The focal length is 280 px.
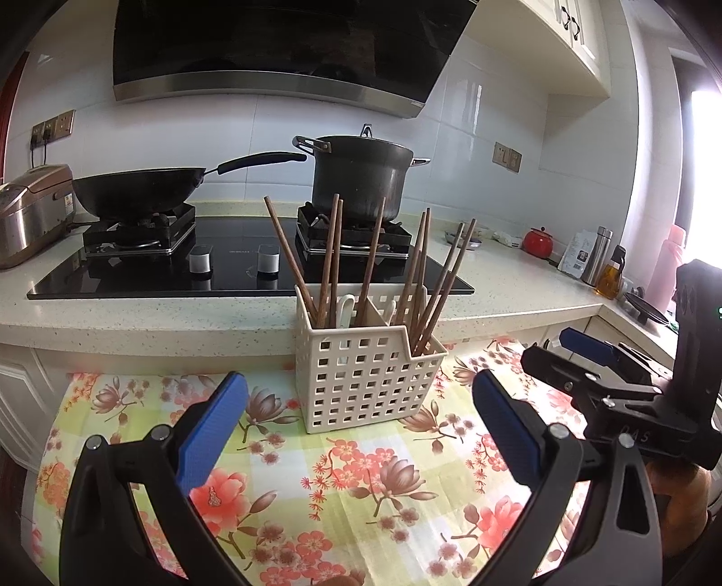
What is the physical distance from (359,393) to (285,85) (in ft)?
2.374

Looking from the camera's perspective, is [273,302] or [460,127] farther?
[460,127]

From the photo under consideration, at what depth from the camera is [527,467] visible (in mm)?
60

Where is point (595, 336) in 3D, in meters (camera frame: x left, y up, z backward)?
(-0.755, -0.128, -0.646)

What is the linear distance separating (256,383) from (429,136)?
90.2 cm

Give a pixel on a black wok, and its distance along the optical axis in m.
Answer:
(135, 193), 0.316 m

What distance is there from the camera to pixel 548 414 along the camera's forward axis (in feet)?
1.104

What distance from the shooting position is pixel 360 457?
261 millimetres

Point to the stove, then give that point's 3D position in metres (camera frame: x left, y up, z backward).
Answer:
(225, 266), at (0.204, 0.046, -0.388)

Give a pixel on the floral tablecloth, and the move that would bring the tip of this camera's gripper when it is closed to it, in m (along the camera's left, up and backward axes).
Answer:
(361, 496), offset (-0.002, -0.157, -0.088)

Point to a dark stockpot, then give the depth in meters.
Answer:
(361, 176), 0.462 meters

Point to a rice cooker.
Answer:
(32, 211)

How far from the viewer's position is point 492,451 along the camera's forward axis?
27.8 cm

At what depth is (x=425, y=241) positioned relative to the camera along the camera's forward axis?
31.6 centimetres

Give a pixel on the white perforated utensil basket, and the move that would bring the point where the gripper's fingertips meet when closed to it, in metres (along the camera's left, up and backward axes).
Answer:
(368,383), offset (-0.009, -0.050, -0.132)

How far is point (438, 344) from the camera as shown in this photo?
286mm

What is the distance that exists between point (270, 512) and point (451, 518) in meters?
0.172

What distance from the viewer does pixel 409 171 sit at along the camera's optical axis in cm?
86.3

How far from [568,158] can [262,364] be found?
1.338 meters

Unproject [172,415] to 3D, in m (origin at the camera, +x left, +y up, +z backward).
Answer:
(0.218, -0.138, -0.249)

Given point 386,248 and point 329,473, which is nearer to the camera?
point 329,473

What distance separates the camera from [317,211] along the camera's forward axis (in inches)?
20.64
